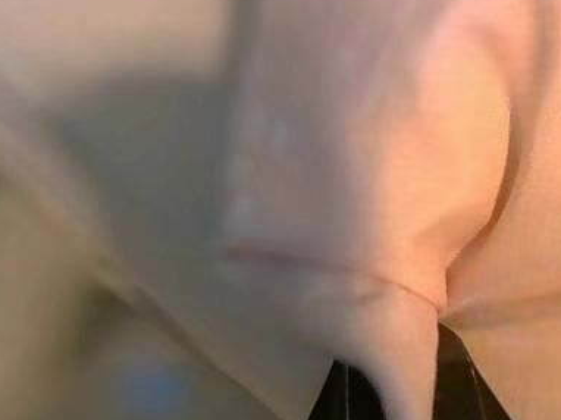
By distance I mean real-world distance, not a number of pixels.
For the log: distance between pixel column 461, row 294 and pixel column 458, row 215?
1.4 centimeters

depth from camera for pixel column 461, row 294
8.9 centimeters

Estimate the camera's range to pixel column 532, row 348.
9.1 centimeters

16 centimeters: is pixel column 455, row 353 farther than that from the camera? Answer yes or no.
no

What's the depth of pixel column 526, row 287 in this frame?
8.8 centimeters

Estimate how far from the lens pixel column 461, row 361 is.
7.4 centimeters

